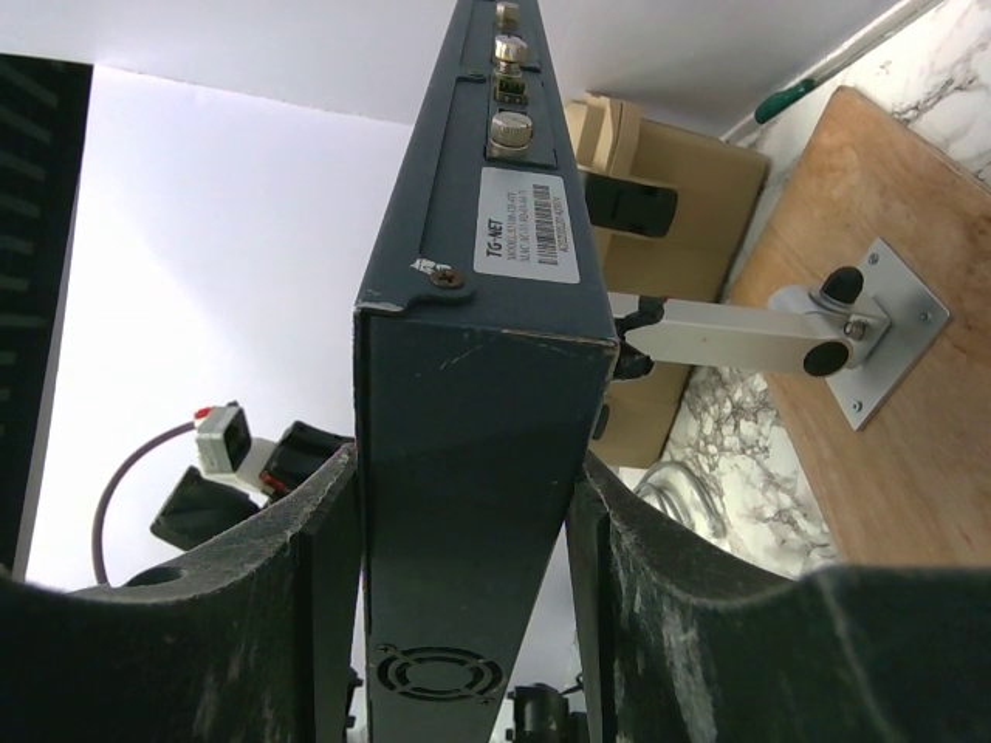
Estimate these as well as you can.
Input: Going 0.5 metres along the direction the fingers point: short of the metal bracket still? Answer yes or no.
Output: No.
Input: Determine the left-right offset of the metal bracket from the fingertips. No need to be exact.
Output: Right 0.27 metres.
